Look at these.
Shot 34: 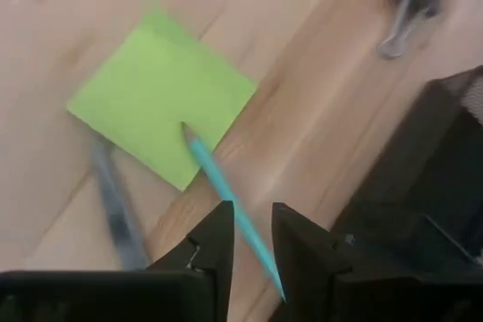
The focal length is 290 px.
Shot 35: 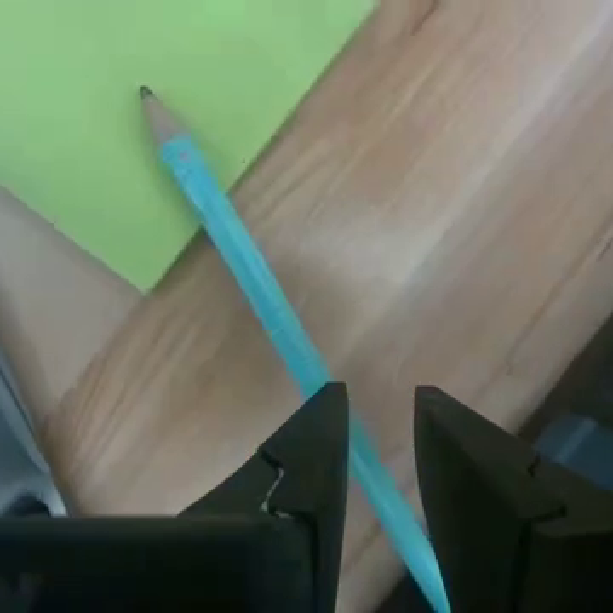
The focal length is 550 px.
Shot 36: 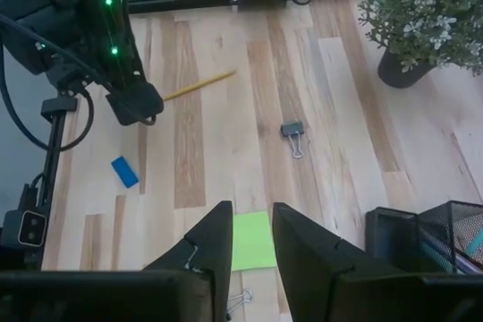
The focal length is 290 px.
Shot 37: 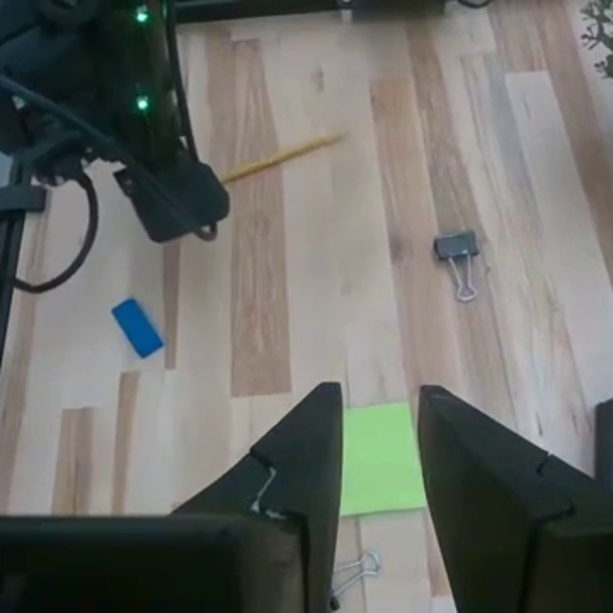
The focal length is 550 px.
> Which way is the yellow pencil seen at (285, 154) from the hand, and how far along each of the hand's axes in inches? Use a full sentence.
For the tool tip to get to the yellow pencil seen at (285, 154), move it 2.0 inches to the left, 0.4 inches up and 16.9 inches forward.
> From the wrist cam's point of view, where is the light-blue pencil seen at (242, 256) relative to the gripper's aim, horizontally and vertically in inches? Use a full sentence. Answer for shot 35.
Along its own axes, the gripper should go toward the light-blue pencil seen at (242, 256) by 1.1 inches to the left and 1.0 inches up.
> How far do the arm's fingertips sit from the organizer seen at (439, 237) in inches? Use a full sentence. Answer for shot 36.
The organizer seen at (439, 237) is located 13.1 inches from the end effector's fingertips.
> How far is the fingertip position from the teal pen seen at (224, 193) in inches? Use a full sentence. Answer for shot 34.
The gap from the gripper tips to the teal pen seen at (224, 193) is around 2.3 inches.
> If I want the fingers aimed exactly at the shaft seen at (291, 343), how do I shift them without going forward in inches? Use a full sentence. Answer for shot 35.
Lining up the fingers on the shaft seen at (291, 343) means moving them 0.7 inches to the left and 0.3 inches up.
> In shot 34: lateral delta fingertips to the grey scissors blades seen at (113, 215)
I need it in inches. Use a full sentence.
Measured left/right from the fingertips, the grey scissors blades seen at (113, 215) sit 2.8 inches to the left.
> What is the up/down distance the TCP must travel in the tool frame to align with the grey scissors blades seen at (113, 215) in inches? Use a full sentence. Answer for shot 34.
Looking through the wrist camera, the vertical separation between the gripper's forward line and the grey scissors blades seen at (113, 215) is 1.0 inches down.
